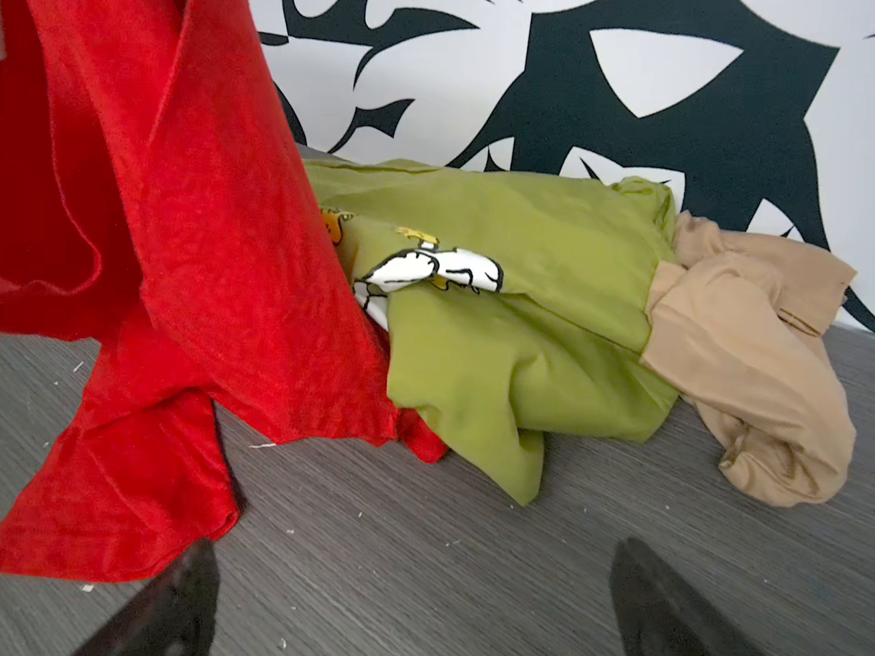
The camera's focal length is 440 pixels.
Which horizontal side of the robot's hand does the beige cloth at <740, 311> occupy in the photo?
Right.

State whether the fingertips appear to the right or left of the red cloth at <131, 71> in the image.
Right.

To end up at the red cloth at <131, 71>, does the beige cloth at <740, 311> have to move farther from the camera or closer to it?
Closer.

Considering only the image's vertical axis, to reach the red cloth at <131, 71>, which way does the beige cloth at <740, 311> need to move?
Up.

